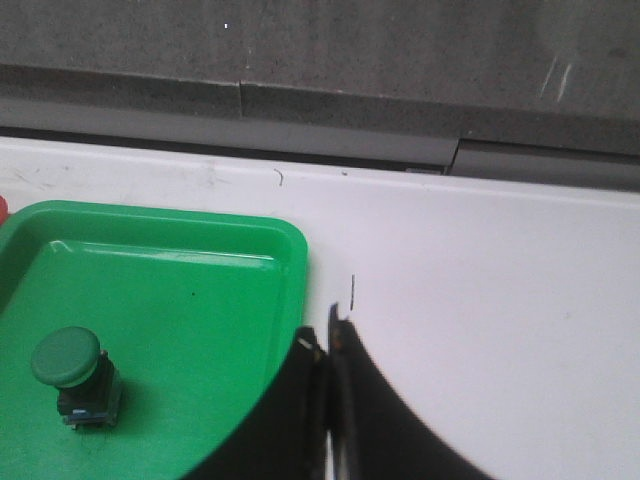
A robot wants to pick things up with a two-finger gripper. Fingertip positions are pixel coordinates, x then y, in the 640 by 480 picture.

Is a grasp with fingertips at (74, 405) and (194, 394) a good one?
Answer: No

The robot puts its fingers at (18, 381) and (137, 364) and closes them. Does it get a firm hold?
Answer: Yes

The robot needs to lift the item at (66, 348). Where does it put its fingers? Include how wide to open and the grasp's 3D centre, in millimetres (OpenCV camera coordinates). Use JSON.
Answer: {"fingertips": [[29, 405], [123, 347]], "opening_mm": 60, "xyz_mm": [-149, 91, 310]}

